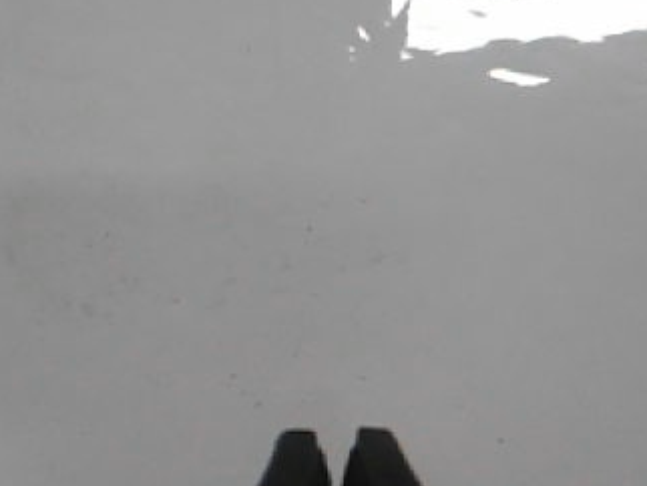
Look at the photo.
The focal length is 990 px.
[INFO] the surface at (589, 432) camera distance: 6.2 in
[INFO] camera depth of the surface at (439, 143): 6.6 in
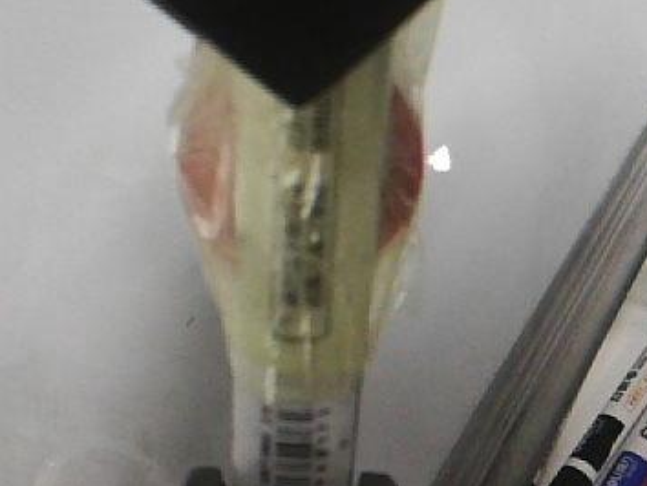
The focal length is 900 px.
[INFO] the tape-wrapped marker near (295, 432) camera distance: 3.7 in
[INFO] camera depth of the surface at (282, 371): 3.6 in
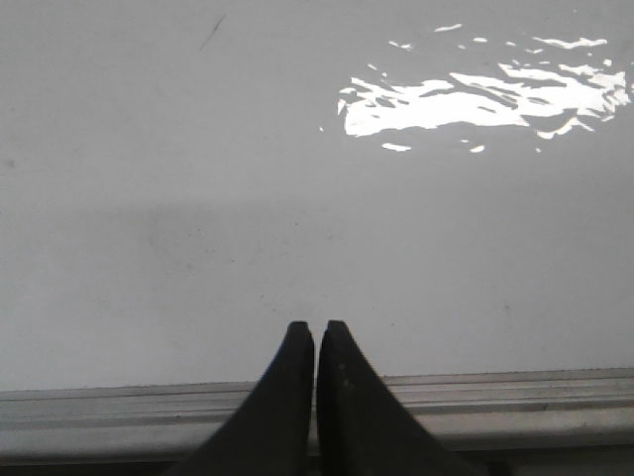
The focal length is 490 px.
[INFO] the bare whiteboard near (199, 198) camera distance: 6.8 in
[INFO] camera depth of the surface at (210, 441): 2.7 in
